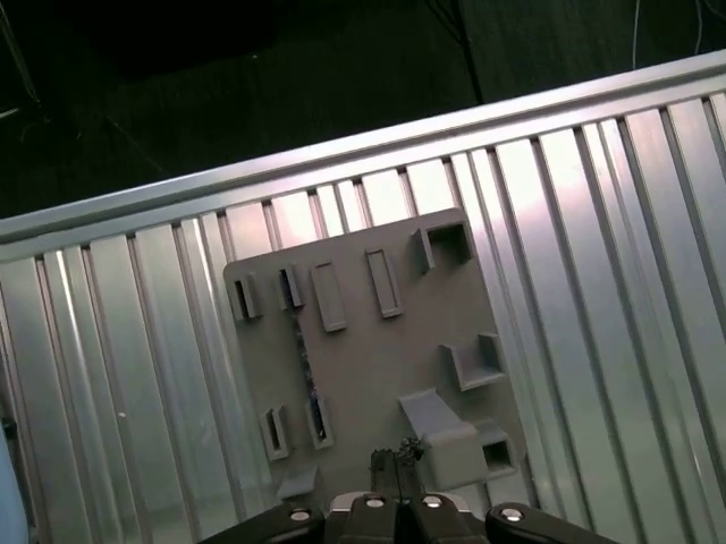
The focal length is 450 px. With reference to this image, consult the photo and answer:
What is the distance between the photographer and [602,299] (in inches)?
14.98

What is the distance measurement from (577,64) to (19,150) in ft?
5.04

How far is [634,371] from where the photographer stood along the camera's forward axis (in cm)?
37.7

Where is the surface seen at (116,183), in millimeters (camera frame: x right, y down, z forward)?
(-652, -253, 1188)

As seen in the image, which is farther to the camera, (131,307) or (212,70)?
(212,70)

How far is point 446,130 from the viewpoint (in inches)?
15.22

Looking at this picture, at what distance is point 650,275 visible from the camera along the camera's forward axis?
0.38 metres

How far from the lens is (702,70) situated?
1.277 feet

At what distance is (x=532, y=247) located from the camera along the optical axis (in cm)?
38.2

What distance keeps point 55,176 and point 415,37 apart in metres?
1.04

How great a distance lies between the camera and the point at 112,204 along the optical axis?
1.237 ft

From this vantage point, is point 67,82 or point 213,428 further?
point 67,82

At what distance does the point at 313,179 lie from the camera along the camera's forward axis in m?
0.38

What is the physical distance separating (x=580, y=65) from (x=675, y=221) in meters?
1.06

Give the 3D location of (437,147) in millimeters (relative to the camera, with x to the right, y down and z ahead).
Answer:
(65, -112, 387)

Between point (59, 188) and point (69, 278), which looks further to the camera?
point (59, 188)

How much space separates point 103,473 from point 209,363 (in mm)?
124

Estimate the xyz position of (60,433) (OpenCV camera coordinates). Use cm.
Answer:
(-24.8, 12.8, 36.6)

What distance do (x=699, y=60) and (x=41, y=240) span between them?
1.937 ft

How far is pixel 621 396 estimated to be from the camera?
1.233 ft

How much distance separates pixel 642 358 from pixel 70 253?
0.49m
